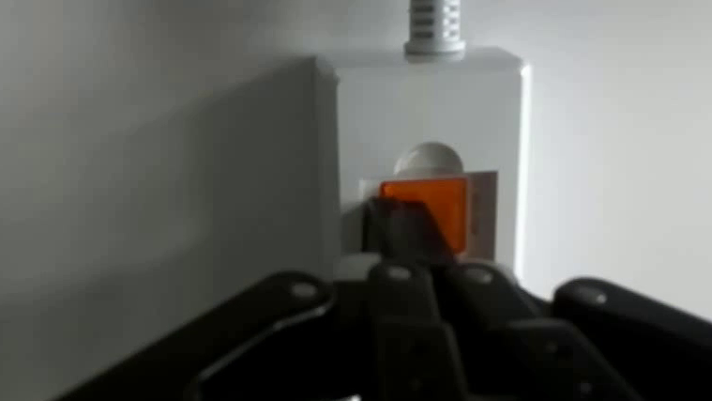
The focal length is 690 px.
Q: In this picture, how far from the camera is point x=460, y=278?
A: about 5.1 in
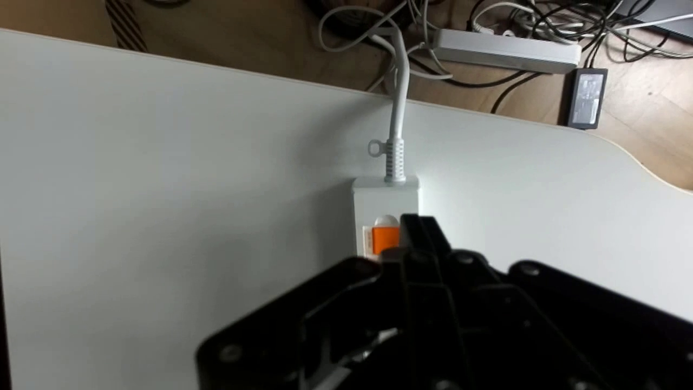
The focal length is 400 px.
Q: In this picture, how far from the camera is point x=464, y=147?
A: about 11.5 in
